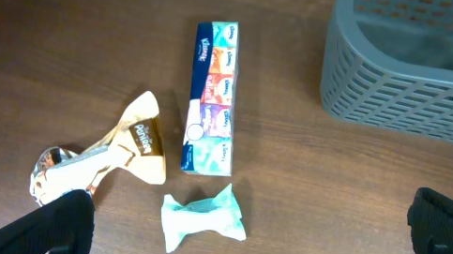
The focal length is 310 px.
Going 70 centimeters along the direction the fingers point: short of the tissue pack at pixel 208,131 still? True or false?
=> False
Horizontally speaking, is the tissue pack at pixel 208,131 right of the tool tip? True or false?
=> False
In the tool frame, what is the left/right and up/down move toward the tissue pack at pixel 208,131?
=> Left 8.6 centimeters; down 18.0 centimeters
